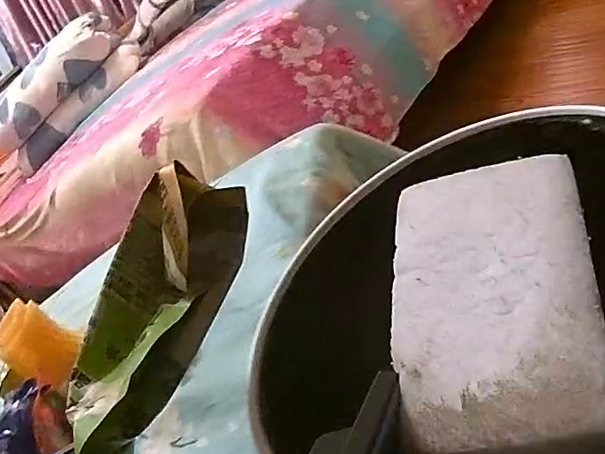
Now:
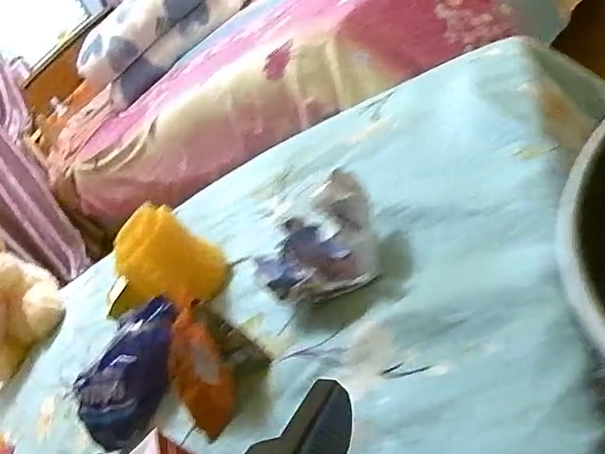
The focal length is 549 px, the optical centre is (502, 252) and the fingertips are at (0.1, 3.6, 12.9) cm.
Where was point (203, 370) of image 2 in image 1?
[57, 442]
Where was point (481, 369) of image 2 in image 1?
[225, 444]
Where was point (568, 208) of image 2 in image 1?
[263, 320]
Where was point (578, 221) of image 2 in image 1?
[265, 335]
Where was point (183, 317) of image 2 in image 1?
[37, 401]
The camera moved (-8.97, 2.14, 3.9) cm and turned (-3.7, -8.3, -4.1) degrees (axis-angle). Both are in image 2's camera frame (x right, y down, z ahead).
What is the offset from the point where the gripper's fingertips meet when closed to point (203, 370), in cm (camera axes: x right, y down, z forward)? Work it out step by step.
Same point in image 1: (57, 442)
Lens distortion: too large to triangulate
Estimated depth ~ 23.1 cm
Right of the camera ~ -14.4 cm
Down from the camera ~ 5.7 cm
From the fingertips = (right, down, depth) - fingertips = (-14.4, 5.7, 23.1) - (0.1, 3.6, 12.9) = (-14.5, 2.1, 10.2) cm
If I closed now, would that point be between the fingertips? no
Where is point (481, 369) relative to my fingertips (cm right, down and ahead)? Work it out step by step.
Same point in image 1: (225, 444)
Lens distortion: too large to triangulate
Estimated depth ~ 19.5 cm
Right of the camera = (x - centre x) * depth / focal length = (481 - 502) * 19.5 / 549 = -0.7 cm
Down from the camera = (y - centre y) * depth / focal length = (369 - 252) * 19.5 / 549 = 4.2 cm
From the fingertips = (right, down, depth) - fingertips = (-0.7, 4.2, 19.5) - (0.1, 3.6, 12.9) = (-0.8, 0.6, 6.6) cm
If I closed now, would that point be between the fingertips? no
